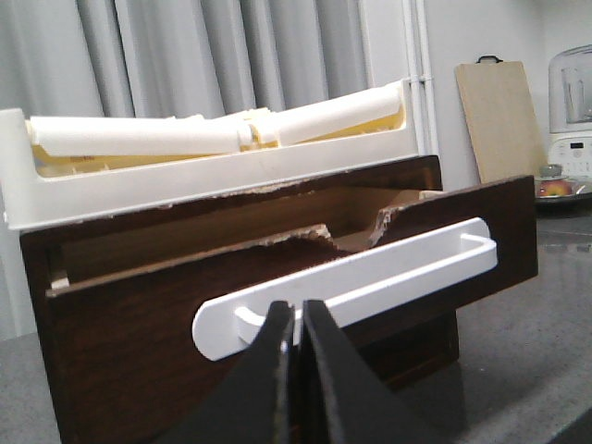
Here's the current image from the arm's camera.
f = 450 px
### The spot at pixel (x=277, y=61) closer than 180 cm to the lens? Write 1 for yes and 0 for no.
1

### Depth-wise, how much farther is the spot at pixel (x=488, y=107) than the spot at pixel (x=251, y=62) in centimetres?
31.1

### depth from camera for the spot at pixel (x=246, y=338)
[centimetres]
22.0

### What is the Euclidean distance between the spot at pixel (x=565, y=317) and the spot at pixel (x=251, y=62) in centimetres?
71.5

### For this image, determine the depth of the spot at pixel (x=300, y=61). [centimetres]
100.9

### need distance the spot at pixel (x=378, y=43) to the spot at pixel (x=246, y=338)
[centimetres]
98.7

